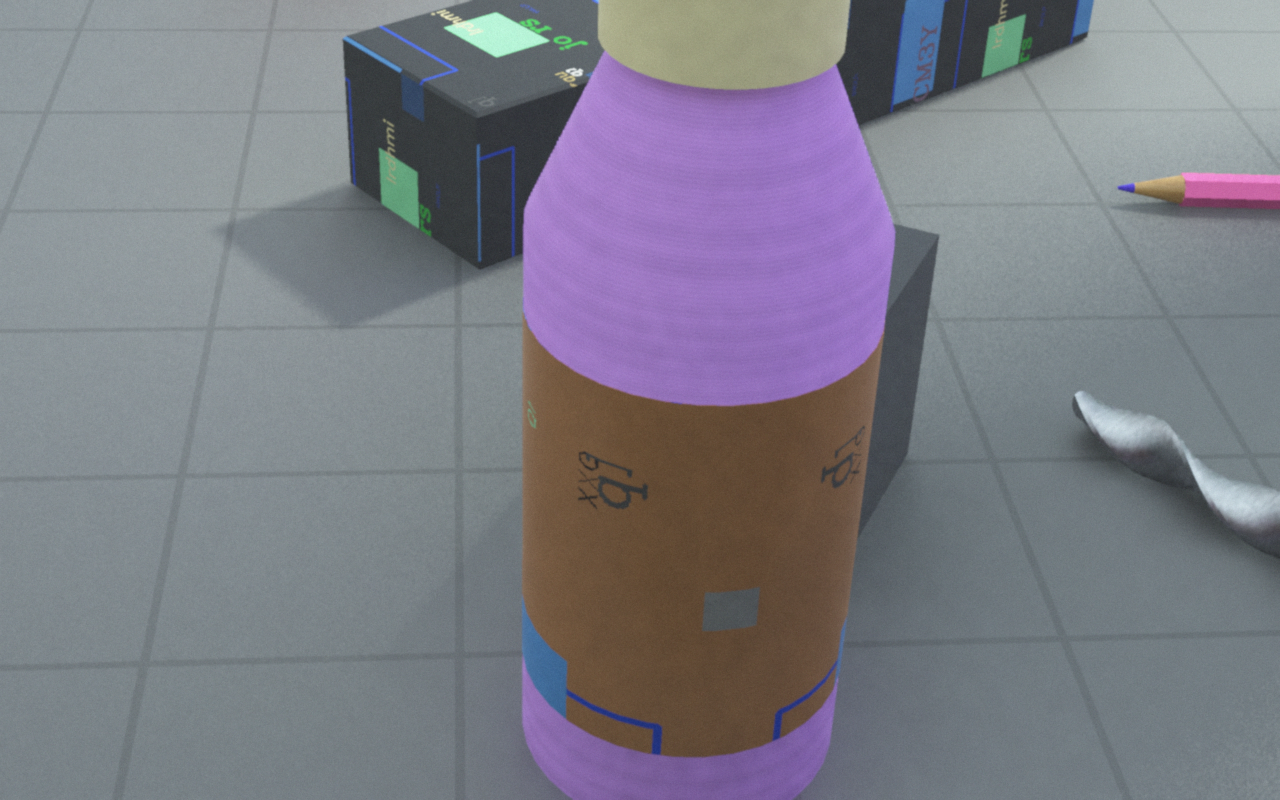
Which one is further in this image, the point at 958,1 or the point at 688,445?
the point at 958,1

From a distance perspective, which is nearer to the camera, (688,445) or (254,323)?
(688,445)

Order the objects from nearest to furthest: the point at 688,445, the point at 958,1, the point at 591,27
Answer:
the point at 688,445 < the point at 591,27 < the point at 958,1

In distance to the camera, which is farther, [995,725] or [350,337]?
[350,337]

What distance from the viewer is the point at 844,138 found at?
227 mm

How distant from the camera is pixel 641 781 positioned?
0.266 metres

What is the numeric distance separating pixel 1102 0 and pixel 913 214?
0.149 meters

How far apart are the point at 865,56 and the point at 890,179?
0.109 ft

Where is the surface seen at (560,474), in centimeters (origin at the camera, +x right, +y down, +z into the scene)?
(-1.0, 1.0, 24.5)

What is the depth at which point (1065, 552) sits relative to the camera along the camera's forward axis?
0.328 m

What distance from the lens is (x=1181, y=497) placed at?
0.342 m

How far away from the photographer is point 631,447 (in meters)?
0.235

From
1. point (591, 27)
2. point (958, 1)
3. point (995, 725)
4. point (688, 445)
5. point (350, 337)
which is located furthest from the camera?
point (958, 1)

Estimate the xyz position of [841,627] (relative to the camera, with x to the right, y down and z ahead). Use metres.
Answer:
(0.029, 0.032, 0.268)

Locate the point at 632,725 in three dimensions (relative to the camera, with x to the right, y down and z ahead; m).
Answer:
(-0.001, 0.045, 0.261)

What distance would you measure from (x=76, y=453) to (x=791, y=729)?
0.488ft

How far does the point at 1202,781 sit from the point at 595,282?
0.129 m

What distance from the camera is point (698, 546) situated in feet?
0.792

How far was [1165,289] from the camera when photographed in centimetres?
40.4

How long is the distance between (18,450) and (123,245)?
0.075 m

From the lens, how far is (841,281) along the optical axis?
0.227 meters

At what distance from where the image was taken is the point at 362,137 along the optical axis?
0.417 m

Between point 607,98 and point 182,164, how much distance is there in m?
0.234
